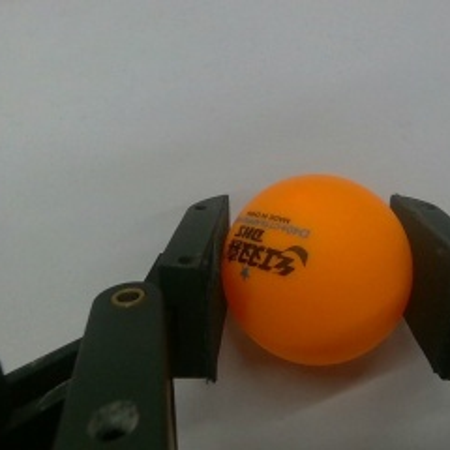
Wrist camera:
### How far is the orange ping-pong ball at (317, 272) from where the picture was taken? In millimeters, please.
63 mm

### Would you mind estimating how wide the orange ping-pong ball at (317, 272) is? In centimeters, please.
3.3 cm

